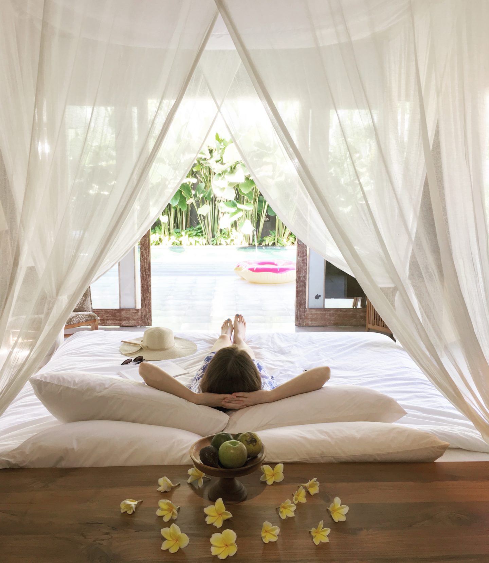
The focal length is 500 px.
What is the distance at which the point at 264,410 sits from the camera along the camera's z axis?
1905 mm

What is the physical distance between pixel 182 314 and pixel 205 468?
16.0 feet

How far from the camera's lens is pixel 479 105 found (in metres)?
1.57

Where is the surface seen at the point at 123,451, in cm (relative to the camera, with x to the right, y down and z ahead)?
(-39, 54, 161)

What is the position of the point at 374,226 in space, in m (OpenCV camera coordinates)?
(0.42, -0.18, 1.63)

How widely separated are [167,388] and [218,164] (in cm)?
745

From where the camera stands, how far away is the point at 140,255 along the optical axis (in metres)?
5.39

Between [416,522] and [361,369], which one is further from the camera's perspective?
[361,369]

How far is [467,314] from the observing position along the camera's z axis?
61.8 inches

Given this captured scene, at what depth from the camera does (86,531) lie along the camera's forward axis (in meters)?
1.20

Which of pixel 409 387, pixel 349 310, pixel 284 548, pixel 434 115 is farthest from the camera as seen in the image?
pixel 349 310

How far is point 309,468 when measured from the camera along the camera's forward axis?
5.00ft

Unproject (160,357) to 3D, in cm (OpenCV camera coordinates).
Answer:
(-49, 44, 292)

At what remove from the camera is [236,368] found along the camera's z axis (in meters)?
2.04

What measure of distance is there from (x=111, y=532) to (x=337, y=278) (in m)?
4.42

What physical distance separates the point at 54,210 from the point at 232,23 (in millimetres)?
840

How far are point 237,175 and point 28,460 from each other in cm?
718

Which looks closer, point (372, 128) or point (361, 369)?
point (372, 128)

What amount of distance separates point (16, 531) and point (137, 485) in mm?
319

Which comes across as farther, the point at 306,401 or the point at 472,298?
the point at 306,401

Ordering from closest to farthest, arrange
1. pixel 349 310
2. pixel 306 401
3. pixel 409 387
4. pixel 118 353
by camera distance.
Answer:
pixel 306 401 < pixel 409 387 < pixel 118 353 < pixel 349 310

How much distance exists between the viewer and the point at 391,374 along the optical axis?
257cm

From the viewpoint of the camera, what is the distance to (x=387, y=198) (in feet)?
5.33
